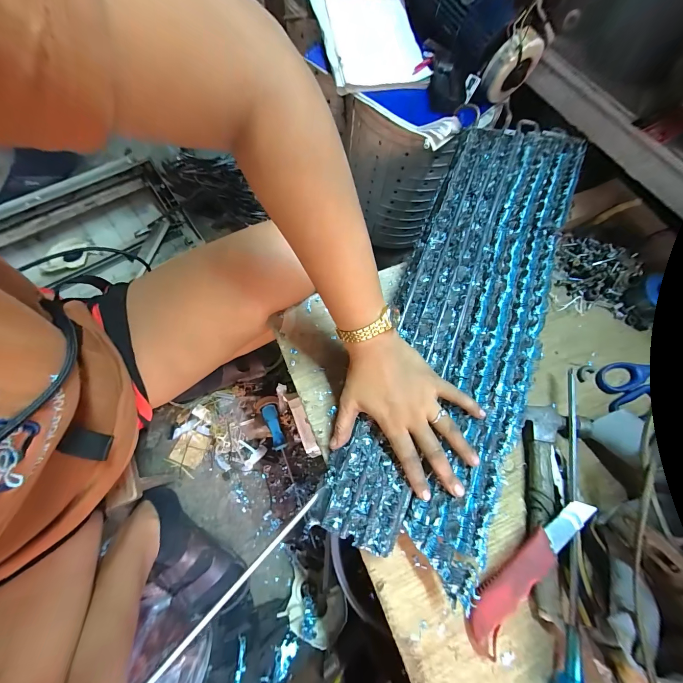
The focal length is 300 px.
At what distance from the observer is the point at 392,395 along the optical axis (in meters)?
0.29

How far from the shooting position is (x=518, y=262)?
374 mm

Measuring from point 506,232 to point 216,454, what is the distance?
0.66m

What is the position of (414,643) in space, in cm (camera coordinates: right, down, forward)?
(6.9, 28.4, 27.9)

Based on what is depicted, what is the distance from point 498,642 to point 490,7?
2.759ft

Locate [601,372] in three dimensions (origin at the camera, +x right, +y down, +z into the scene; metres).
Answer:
(0.332, 0.039, 0.378)

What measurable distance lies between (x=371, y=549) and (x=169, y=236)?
0.89 m

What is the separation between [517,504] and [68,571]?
497 millimetres

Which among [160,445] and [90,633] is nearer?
[90,633]

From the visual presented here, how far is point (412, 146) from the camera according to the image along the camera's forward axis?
518mm

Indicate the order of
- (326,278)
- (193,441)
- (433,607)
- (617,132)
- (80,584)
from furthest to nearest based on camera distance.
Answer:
(193,441), (617,132), (80,584), (433,607), (326,278)

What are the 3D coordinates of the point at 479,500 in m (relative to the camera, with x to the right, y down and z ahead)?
(0.139, 0.160, 0.298)

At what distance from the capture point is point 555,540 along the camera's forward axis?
0.946ft

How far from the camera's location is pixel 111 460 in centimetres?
33.8

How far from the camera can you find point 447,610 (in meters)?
0.29

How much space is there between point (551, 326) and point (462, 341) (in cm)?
16.9

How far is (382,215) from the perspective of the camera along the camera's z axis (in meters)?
0.70

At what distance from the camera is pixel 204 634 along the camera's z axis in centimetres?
49.2

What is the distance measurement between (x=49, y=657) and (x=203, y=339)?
1.073 ft

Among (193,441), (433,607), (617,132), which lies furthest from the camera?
(193,441)

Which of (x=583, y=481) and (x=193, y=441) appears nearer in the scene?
(x=583, y=481)

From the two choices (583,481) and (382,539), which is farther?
(583,481)

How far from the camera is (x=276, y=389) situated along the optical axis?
66.2 cm
